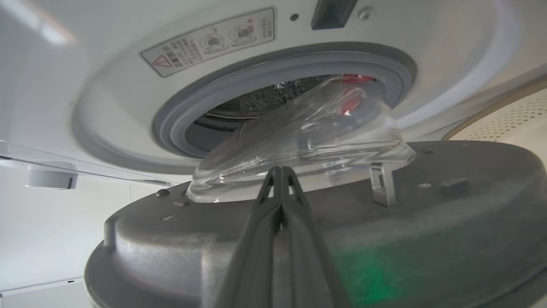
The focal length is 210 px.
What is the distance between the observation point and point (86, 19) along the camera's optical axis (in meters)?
0.100

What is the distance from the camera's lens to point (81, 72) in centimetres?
13.2

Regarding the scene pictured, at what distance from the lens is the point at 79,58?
121mm

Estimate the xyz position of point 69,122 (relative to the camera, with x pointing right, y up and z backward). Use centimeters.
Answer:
(-17.9, 4.2, -18.1)

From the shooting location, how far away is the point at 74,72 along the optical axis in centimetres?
13.1

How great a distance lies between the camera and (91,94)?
0.155 m

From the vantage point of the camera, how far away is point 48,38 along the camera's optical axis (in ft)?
0.338

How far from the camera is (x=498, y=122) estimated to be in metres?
0.330

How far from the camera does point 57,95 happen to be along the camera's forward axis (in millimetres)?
146

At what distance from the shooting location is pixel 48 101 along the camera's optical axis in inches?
5.86
